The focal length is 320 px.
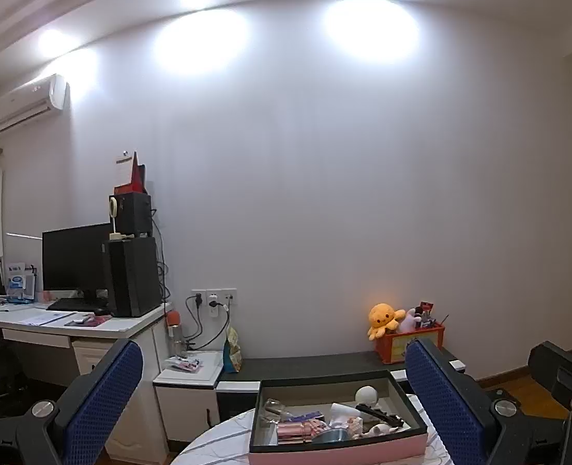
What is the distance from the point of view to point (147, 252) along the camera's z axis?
1.46 m

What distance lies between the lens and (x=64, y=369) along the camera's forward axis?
167.7 centimetres

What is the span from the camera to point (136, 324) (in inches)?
46.85

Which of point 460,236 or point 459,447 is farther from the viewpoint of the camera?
point 460,236

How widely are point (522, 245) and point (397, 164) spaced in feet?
3.22

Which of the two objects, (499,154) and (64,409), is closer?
(64,409)

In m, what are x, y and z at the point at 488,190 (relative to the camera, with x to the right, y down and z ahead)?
(1.207, -0.265, 1.611)

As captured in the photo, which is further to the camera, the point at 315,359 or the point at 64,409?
the point at 315,359

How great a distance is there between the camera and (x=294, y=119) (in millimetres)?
1636

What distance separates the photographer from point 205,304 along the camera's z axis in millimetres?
1605

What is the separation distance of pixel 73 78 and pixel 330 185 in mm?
1902

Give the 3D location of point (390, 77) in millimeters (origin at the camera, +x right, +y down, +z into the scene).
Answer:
(615, -907, 1641)

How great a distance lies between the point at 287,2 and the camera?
5.465ft

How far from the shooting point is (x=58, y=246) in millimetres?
1484

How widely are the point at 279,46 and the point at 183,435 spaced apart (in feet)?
7.05

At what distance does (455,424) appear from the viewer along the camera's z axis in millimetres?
72

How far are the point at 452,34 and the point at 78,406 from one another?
8.011 ft

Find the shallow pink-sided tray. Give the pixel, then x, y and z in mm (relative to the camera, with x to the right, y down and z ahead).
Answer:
[337,458], at (81, 332, 382)
